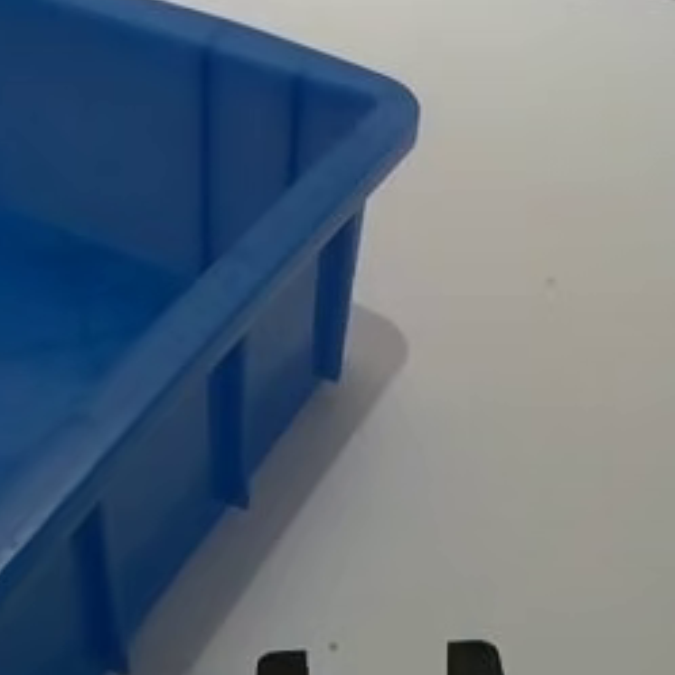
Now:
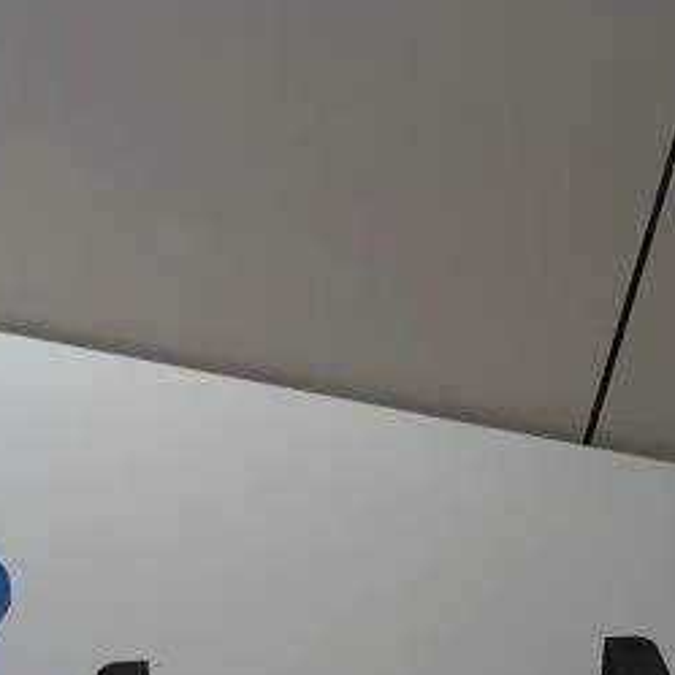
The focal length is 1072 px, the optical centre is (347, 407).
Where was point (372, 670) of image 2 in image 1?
out of view
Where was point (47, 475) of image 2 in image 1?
[424, 71]
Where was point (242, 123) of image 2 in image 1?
out of view
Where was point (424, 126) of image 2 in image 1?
out of view
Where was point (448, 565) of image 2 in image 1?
out of view
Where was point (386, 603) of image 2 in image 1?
out of view
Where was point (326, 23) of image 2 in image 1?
out of view
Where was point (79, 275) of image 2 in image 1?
out of view
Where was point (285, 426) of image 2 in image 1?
out of view
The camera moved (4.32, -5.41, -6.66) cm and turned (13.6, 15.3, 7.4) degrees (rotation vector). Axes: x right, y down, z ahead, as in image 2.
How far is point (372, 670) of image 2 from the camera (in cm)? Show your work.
In image 1: out of view, so can't triangulate
Depth by eye ≈ 39.3 cm
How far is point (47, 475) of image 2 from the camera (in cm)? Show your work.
In image 1: (424, 71)
Lens distortion: small
With the camera's turn undone = (424, 71) rotated by (-13.6, -15.3, -7.4) degrees = (110, 344)
Disparity in y = 344 - 475 = -131 px
Pixels from centre = 344 - 407 = -63 px
Depth = (focal length · move down - pixels from centre · move ahead) / disparity = (1072 · (-5.41) - (-63) · (-6.66)) / (-131) = (-5799.52 - 419.58) / (-131) = -6219.1 / (-131) = 47.5 cm
